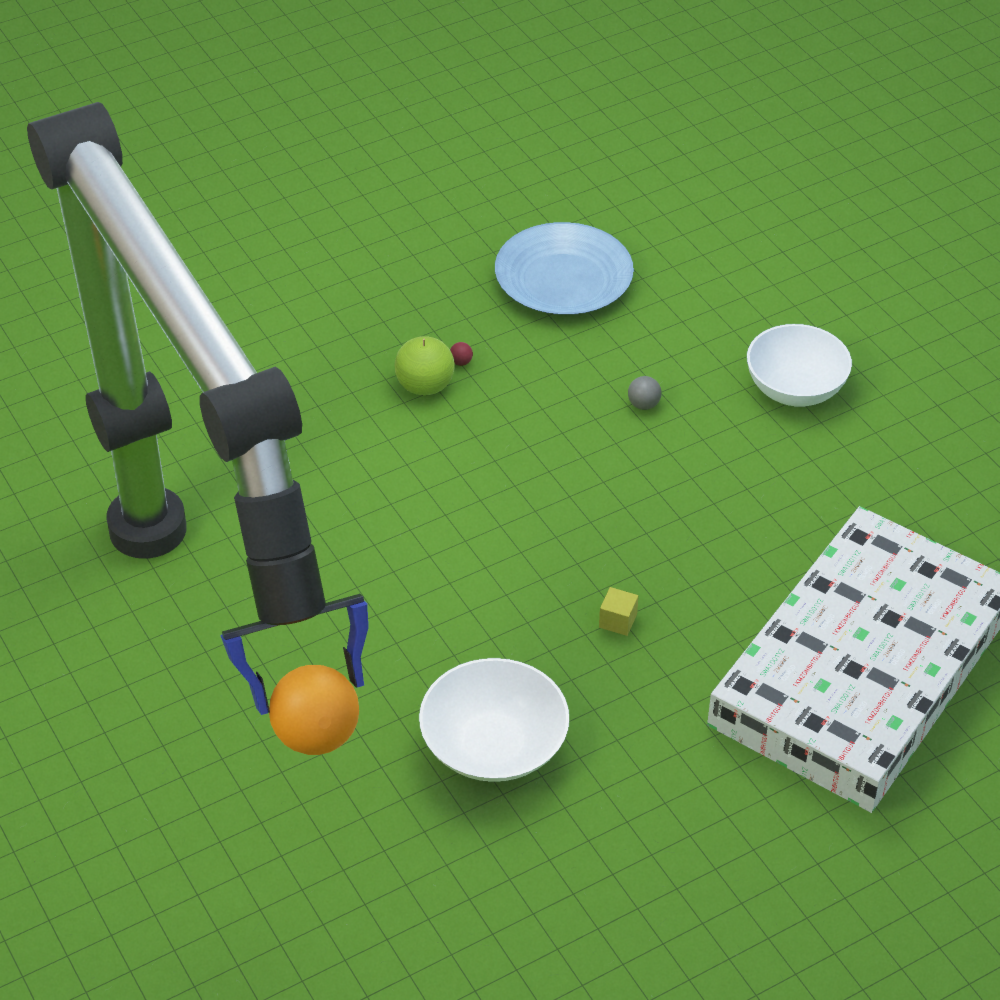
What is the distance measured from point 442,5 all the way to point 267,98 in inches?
12.67

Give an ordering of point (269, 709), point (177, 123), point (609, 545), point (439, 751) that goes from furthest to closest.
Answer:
1. point (177, 123)
2. point (609, 545)
3. point (439, 751)
4. point (269, 709)

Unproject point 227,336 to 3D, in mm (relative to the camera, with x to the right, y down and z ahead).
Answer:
(-246, -148, 2024)

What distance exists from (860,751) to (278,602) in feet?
2.047

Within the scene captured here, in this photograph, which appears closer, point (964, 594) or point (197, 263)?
point (964, 594)

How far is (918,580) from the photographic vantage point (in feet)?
7.870

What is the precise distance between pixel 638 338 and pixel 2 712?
89.8 cm

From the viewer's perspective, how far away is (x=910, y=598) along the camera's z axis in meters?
2.382

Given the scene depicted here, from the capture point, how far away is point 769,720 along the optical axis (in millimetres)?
2270

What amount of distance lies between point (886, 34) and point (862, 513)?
0.982 meters

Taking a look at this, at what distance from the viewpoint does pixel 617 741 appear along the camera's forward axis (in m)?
2.319

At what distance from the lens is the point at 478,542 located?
2506 millimetres

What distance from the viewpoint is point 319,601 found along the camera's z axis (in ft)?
6.699

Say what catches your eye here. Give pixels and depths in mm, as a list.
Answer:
- ball (644, 392): 2622 mm
- box (860, 658): 2325 mm

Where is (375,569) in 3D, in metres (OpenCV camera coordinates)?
(-0.138, 0.077, 2.478)

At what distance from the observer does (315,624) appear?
242.4 centimetres

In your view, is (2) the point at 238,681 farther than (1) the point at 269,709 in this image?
Yes

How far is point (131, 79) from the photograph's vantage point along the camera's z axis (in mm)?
3084
